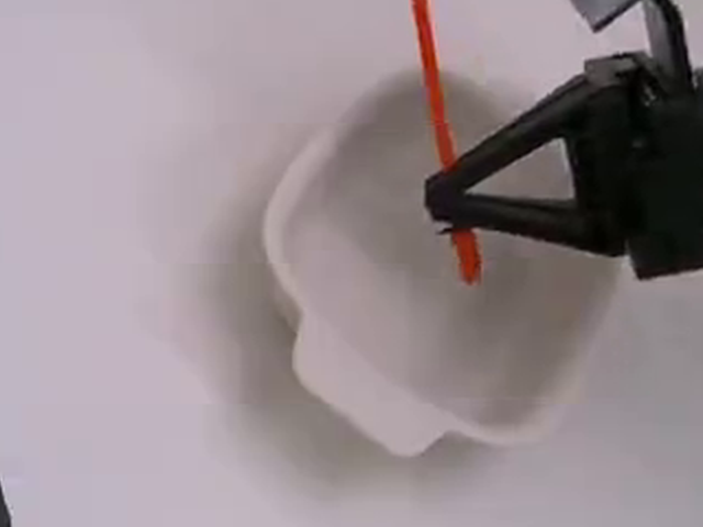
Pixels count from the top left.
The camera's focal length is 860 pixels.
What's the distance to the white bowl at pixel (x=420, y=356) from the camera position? About 36.5 cm.
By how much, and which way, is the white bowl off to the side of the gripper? Left: 0.3 cm.
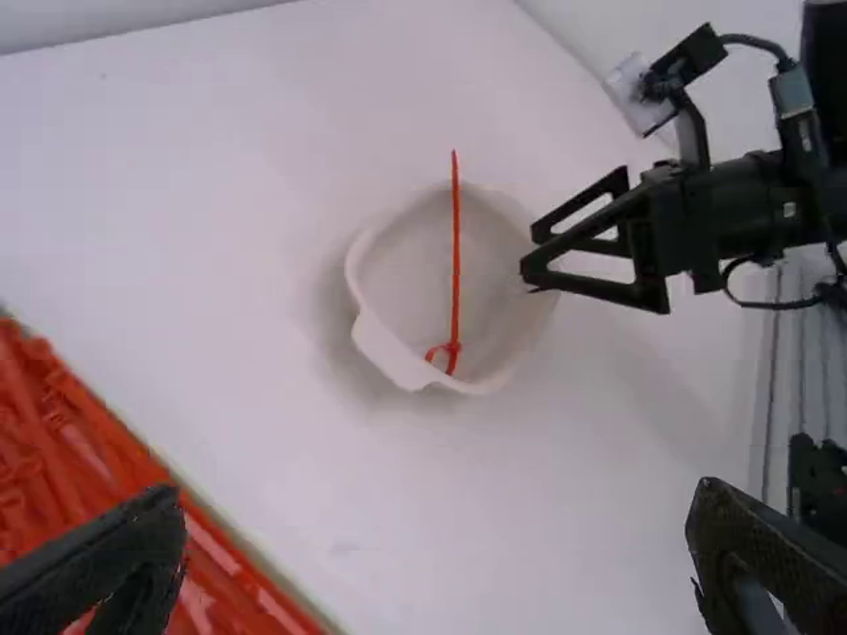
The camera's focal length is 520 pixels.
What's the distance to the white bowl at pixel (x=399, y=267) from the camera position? About 41.1 cm.
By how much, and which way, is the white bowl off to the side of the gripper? Left: 2.9 cm.
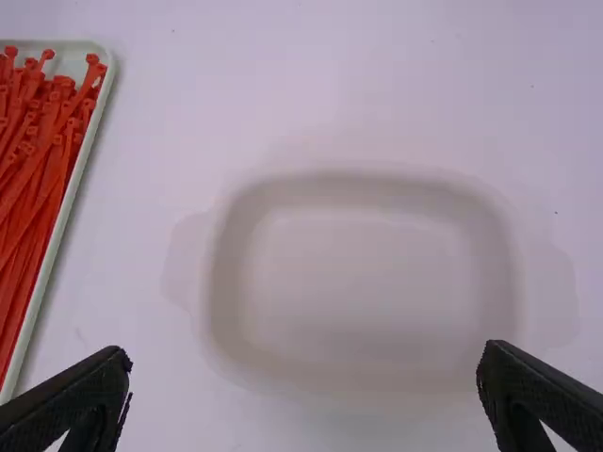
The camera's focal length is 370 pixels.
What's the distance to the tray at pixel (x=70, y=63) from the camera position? About 33.7 cm.
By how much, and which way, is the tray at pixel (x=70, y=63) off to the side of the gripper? Left: 21.7 cm.
